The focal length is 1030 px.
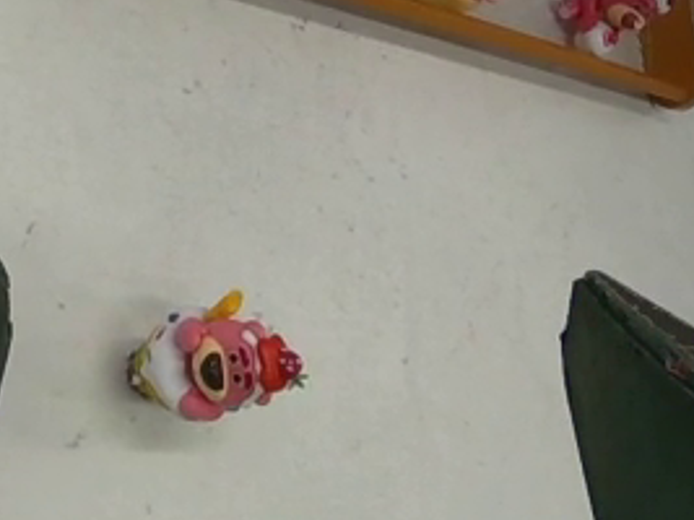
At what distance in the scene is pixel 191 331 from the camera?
349 millimetres

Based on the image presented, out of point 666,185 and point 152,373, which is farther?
point 666,185

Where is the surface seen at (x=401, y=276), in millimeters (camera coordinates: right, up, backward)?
(26, -8, -501)

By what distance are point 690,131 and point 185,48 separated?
0.427m

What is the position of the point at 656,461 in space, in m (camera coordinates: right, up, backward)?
(0.033, -0.021, -0.112)

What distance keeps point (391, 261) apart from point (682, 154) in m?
0.312

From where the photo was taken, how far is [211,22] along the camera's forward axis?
17.72 inches

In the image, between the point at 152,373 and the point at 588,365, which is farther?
the point at 152,373

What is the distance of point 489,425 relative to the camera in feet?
1.723

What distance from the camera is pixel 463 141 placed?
21.82 inches

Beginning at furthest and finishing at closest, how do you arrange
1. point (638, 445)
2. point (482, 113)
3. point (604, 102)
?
point (604, 102)
point (482, 113)
point (638, 445)

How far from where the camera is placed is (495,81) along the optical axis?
1.913 ft

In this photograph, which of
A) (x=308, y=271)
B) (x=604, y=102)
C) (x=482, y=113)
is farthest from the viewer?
(x=604, y=102)

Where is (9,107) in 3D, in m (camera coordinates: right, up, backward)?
(-0.127, 0.057, -0.377)

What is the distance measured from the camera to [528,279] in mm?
570

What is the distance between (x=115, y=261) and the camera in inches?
15.61

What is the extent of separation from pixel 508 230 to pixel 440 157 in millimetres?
61

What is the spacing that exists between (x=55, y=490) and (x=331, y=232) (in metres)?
0.174

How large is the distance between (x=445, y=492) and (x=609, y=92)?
0.303m

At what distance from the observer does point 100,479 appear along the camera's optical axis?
0.377 meters

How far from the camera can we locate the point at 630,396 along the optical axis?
12.1 centimetres

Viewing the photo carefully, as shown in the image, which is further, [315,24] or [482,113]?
[482,113]

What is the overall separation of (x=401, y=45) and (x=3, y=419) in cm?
28.6
